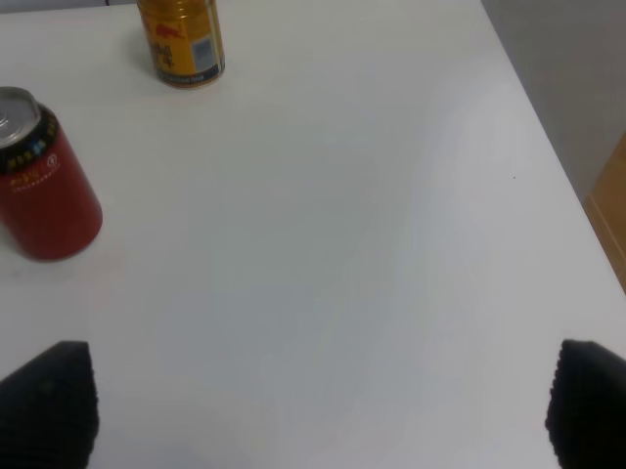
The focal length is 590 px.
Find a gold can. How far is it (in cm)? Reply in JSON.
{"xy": [181, 39], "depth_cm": 50.0}
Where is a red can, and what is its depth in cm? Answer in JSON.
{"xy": [39, 181], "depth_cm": 37.2}
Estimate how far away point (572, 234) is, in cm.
44.5
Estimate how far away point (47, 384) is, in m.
0.09
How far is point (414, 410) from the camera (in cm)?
36.5
